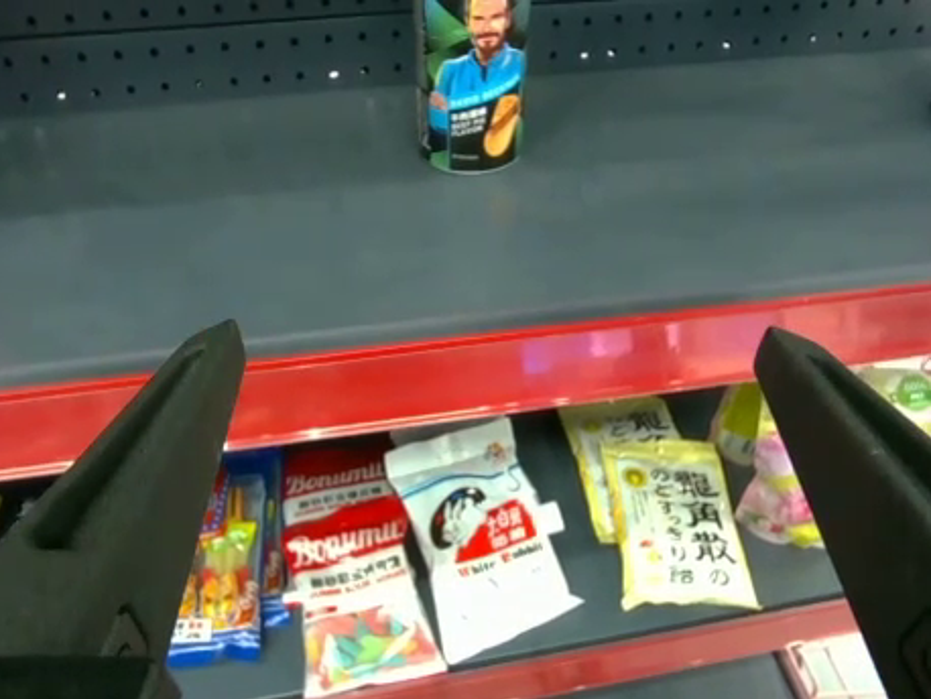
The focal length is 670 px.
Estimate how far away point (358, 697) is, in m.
0.605
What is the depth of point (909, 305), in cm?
33.6
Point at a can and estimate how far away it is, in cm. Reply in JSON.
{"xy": [470, 31], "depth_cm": 36.3}
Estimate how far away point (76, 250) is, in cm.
36.7
